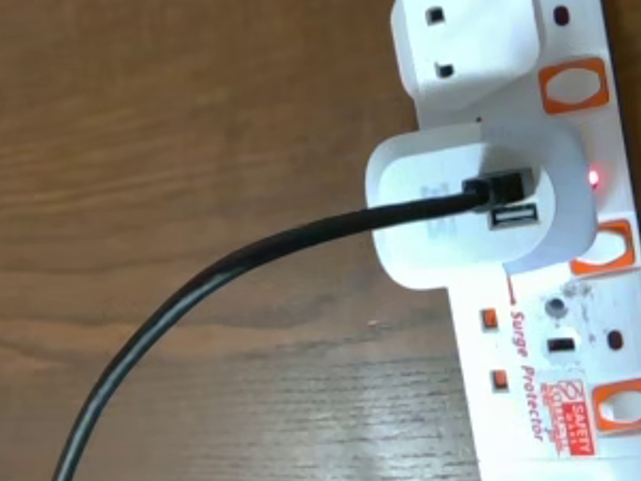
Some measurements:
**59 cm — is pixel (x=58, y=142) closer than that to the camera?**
Yes

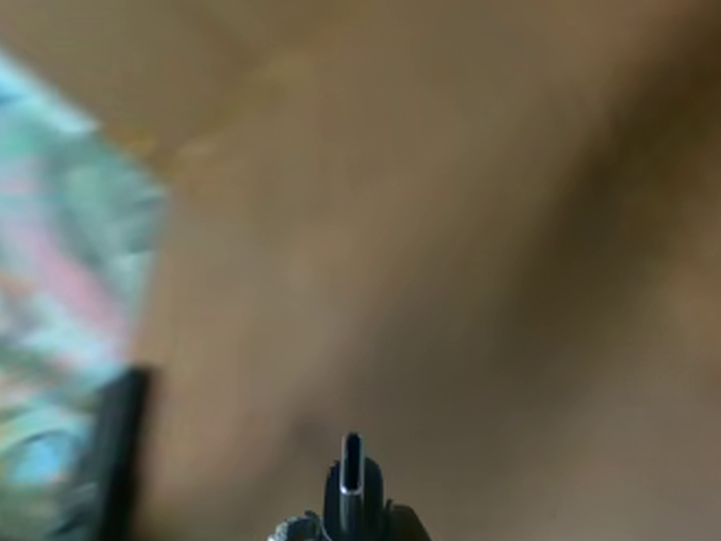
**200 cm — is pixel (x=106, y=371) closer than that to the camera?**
Yes

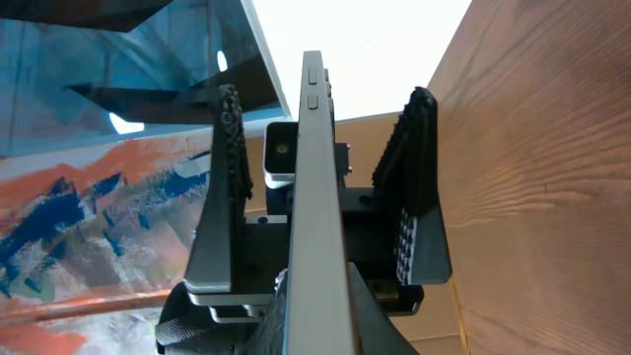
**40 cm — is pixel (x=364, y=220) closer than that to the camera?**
Yes

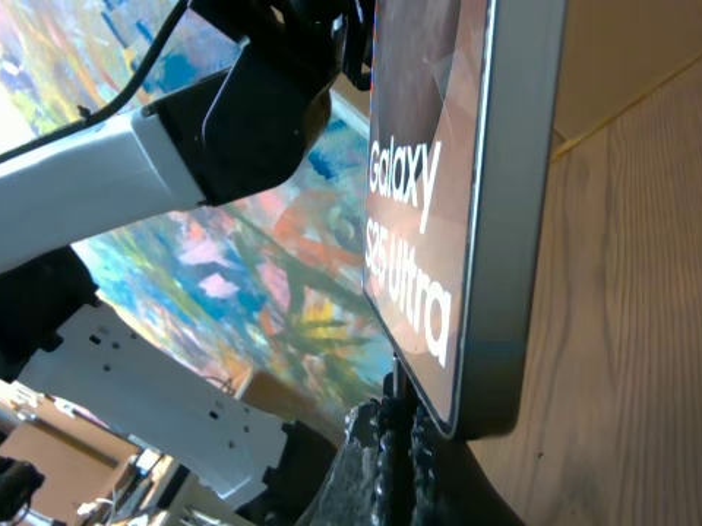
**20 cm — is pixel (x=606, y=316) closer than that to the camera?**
No

